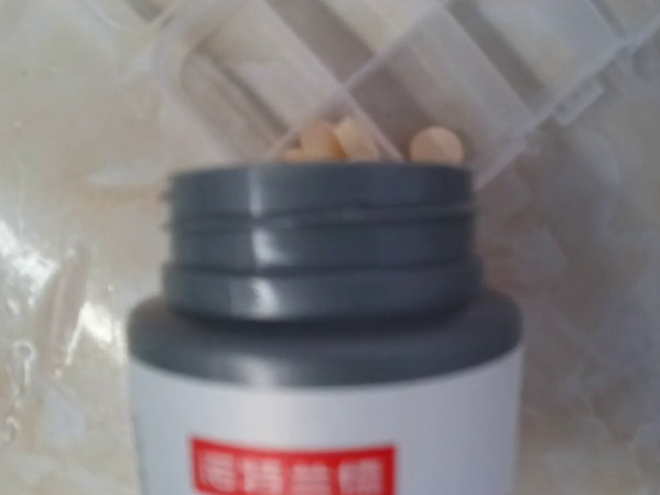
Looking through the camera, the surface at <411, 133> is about 12cm away.
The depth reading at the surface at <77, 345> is 13cm.
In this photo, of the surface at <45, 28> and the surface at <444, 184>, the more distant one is the surface at <45, 28>.
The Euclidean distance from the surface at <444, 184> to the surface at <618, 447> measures 12cm.
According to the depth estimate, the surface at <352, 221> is 6cm from the camera.
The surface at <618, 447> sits 14cm from the camera.
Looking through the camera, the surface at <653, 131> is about 13cm away.
